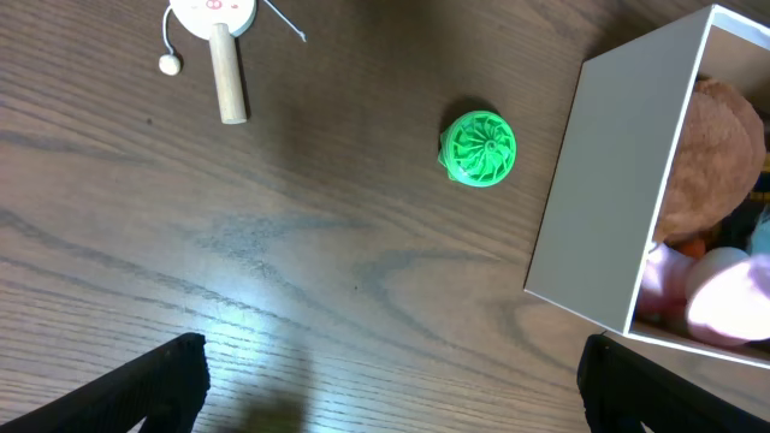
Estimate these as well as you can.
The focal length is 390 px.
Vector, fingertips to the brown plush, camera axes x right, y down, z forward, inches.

(8.0, -2.9, 5.5)

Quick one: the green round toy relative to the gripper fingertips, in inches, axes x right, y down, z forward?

(2.4, -3.0, 6.6)

